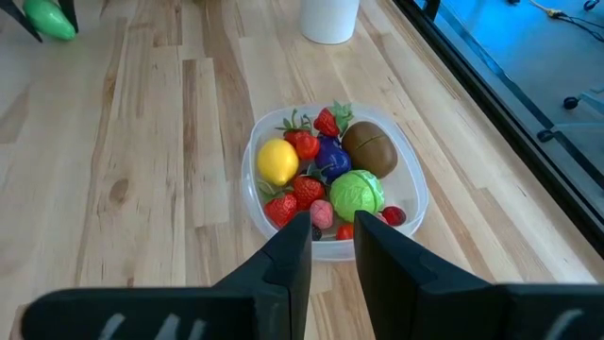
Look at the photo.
1. To give the yellow lemon more sideways clearance from the brown kiwi, which way should the yellow lemon be slid in the image, left or right?
left
2. If the yellow lemon were pulled directly toward the brown kiwi, would it move to the left or right in the image?
right
